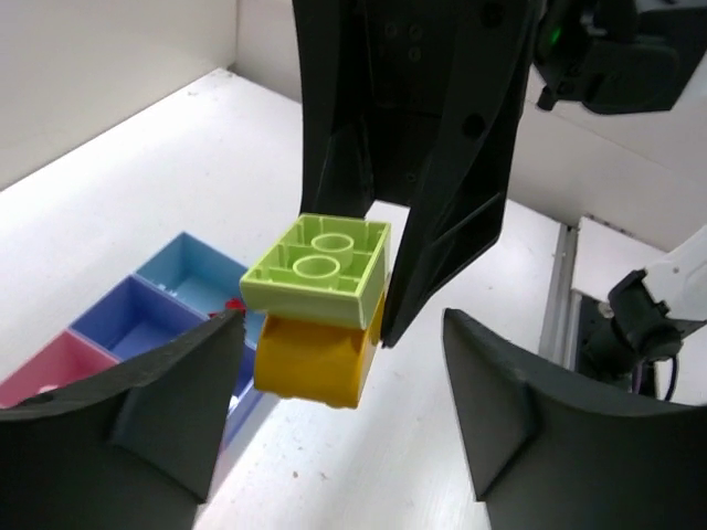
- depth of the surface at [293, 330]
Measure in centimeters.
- 12.6 centimeters
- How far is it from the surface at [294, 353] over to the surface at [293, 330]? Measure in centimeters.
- 0.7 centimeters
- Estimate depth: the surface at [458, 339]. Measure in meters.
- 0.132 meters
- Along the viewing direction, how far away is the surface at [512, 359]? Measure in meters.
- 0.096 meters
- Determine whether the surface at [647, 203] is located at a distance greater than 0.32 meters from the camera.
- yes
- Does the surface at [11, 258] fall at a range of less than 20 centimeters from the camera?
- no
